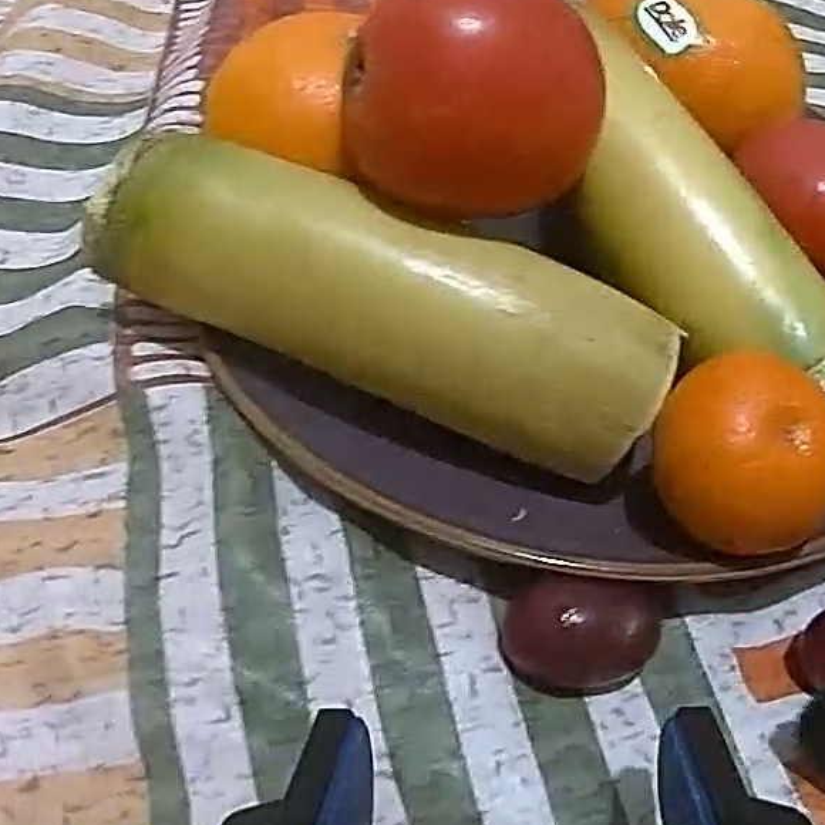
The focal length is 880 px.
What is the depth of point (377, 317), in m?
0.146
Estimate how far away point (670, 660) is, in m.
0.158
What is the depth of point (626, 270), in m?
0.169
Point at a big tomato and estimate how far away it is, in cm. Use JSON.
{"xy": [474, 84], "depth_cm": 12.8}
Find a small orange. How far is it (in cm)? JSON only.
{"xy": [750, 450], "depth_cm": 13.5}
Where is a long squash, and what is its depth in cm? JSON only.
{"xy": [521, 353], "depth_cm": 14.5}
